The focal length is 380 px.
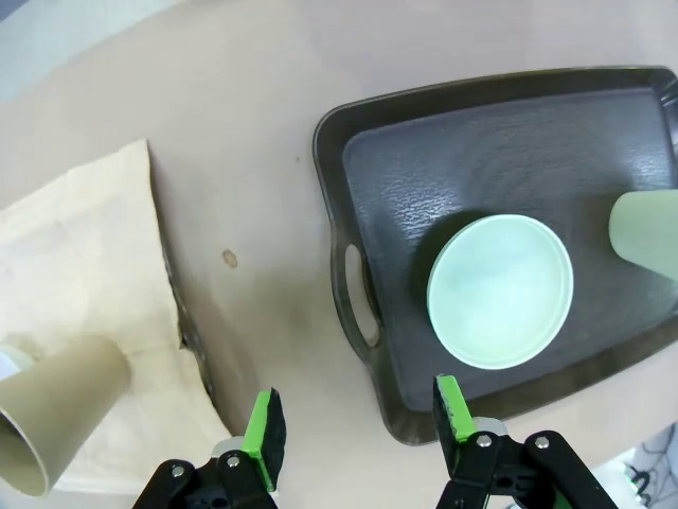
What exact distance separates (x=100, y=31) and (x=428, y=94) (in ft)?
0.943

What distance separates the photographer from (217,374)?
1.035ft

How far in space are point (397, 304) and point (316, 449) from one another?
0.164 m

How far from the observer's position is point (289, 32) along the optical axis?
0.888ft

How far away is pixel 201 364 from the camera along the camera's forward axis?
309 mm

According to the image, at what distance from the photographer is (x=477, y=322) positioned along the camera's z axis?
28.4 cm

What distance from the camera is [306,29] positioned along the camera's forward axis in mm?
272

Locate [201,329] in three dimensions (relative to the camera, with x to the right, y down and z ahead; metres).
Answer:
(-0.110, 0.056, 0.307)

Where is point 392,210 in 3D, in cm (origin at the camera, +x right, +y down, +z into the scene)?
(4.6, -4.1, 29.7)

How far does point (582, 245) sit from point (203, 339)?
34.1 centimetres

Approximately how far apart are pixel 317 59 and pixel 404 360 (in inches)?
10.17

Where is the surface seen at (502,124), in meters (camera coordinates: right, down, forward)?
(0.139, -0.113, 0.281)

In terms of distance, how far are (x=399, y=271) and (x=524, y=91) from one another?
187 mm

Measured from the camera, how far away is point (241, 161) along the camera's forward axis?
28.6 centimetres

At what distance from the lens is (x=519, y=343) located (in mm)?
281

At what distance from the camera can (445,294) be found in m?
0.283

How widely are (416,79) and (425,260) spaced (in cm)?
15.0

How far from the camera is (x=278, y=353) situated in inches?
12.50
